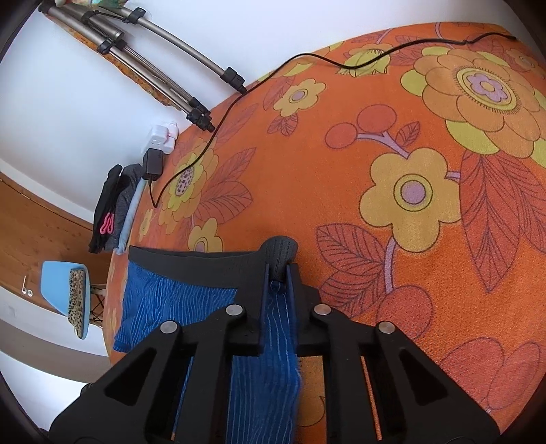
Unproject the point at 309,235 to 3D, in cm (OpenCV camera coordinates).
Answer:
(2.4, 1.4, 14.3)

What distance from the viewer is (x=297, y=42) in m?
0.237

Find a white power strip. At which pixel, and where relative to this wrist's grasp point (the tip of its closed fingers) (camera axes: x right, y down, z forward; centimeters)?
[163,135], offset (-24.4, -21.1, 25.9)

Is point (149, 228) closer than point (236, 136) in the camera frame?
No

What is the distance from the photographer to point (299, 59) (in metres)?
0.258

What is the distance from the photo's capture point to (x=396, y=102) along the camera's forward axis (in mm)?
136

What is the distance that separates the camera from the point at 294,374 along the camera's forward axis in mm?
97

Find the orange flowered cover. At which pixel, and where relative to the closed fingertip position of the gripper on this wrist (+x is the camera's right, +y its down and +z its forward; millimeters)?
(410,191), offset (83, -51, -19)

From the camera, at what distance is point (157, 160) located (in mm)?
416

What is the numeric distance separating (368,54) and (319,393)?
0.324m

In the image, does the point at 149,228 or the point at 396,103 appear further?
the point at 149,228

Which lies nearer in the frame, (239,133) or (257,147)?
(257,147)

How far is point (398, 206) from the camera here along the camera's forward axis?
11.2 cm

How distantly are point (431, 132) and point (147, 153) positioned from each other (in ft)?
1.661

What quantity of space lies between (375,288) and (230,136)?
0.839ft

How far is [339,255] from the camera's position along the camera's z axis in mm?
124

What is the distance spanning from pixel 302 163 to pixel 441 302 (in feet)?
0.481

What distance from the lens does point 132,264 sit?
1.052 ft

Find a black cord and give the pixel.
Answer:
(305, 54)

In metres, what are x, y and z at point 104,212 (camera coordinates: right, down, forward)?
(-0.448, -0.008, 0.420)
